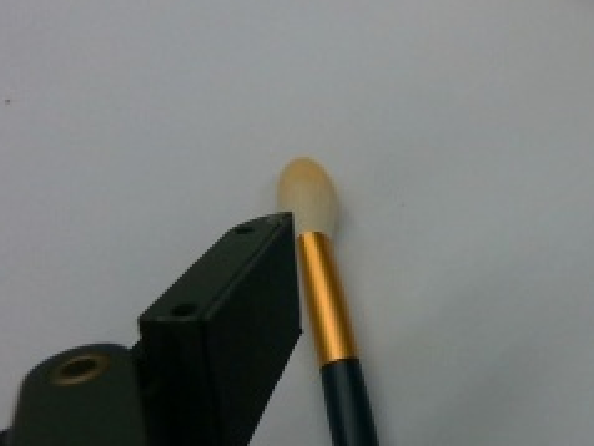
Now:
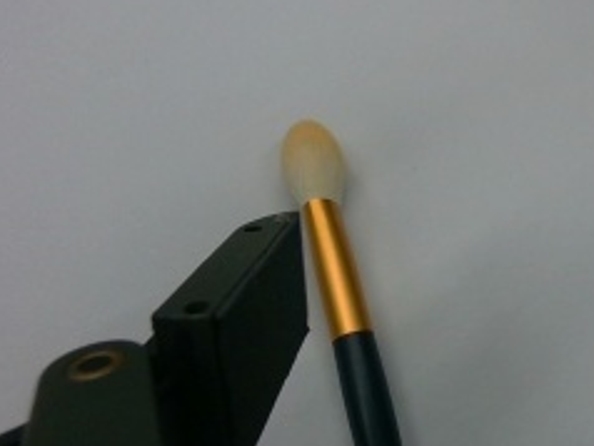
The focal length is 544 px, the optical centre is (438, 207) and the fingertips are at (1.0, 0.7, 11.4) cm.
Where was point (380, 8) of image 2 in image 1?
[376, 55]
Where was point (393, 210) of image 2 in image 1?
[382, 244]
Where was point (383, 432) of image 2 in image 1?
out of view
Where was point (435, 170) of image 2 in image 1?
[424, 208]
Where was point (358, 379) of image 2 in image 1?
[343, 405]
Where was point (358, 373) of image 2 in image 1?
[344, 399]
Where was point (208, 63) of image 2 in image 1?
[210, 101]
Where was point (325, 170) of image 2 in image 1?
[319, 205]
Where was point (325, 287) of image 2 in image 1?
[315, 315]
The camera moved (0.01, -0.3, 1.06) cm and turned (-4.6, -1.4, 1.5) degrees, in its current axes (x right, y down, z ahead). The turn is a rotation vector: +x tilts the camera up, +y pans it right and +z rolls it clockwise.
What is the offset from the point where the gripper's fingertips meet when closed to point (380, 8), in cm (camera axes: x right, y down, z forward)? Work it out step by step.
In image 1: (376, 55)
Lens distortion: small
Corrected for the turn = (376, 55) rotated by (4.6, 1.4, -1.5) degrees = (383, 9)
Shift in x = 383 - 380 = 3 px, too small to triangulate
Estimated depth: about 24.1 cm
Right of the camera = (x - centre x) * depth / focal length = (380 - 438) * 24.1 / 544 = -2.6 cm
Down from the camera = (y - centre y) * depth / focal length = (8 - 207) * 24.1 / 544 = -8.8 cm
From the fingertips = (right, down, depth) - fingertips = (-2.6, -8.8, 24.1) - (1.0, 0.7, 11.4) = (-3.6, -9.5, 12.7) cm
Between the fingers? no
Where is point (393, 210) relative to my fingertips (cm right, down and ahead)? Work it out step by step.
In image 1: (382, 244)
Lens distortion: small
Corrected for the turn = (382, 244) rotated by (4.6, 1.4, -1.5) degrees = (396, 202)
Shift in y = 202 - 210 = -8 px, too small to triangulate
Estimated depth: about 18.8 cm
Right of the camera = (x - centre x) * depth / focal length = (393 - 438) * 18.8 / 544 = -1.6 cm
Down from the camera = (y - centre y) * depth / focal length = (210 - 207) * 18.8 / 544 = 0.1 cm
From the fingertips = (right, down, depth) - fingertips = (-1.6, 0.1, 18.8) - (1.0, 0.7, 11.4) = (-2.6, -0.6, 7.4) cm
Between the fingers? no
